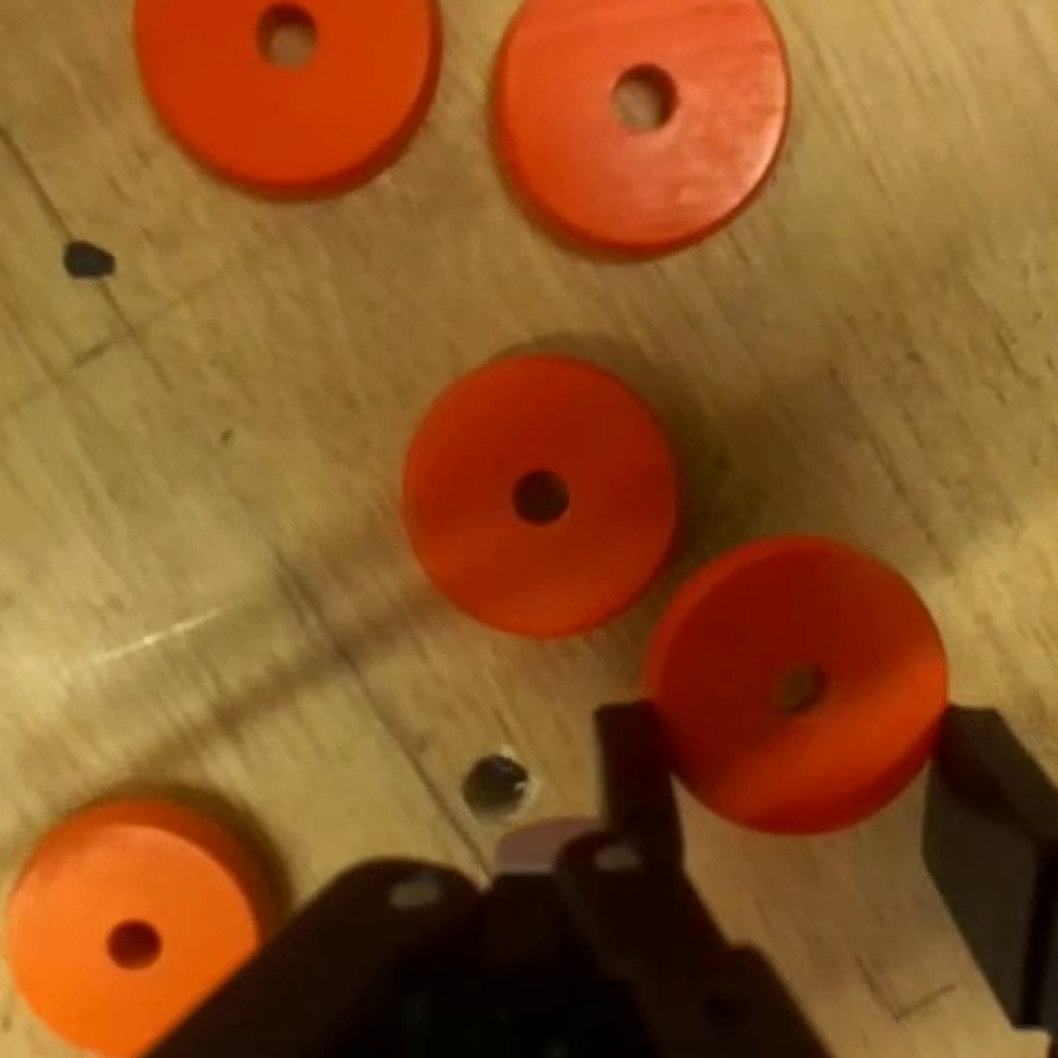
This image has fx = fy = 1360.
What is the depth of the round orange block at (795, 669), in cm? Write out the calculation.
True size ≈ 3.7 cm
Edge pixels: (748, 546), (853, 822)
Size in pixels = √((853 − 748)² + (822 − 546)²) = 295 px
Distance from the camera = focal length × true size / size in pixels = 1360 × 3.7 / 295 = 17.1 cm
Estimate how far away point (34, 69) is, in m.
0.167
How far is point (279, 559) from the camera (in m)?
0.181
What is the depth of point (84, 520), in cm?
17.9
